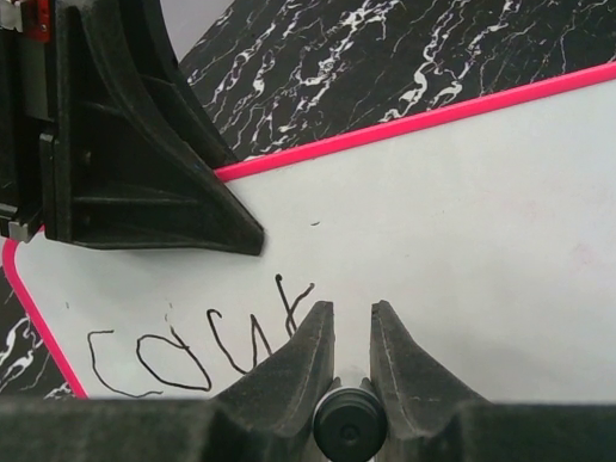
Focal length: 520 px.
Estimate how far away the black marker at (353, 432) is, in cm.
10.0
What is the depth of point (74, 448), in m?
0.03
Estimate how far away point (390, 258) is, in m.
0.23
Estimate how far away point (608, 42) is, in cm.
52.6
